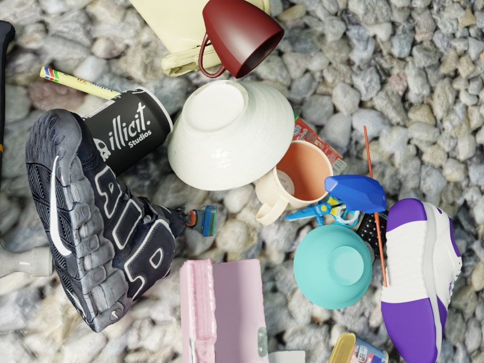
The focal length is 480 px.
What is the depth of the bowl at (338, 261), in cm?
66.8
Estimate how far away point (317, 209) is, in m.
0.69
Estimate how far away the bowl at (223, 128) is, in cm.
60.4
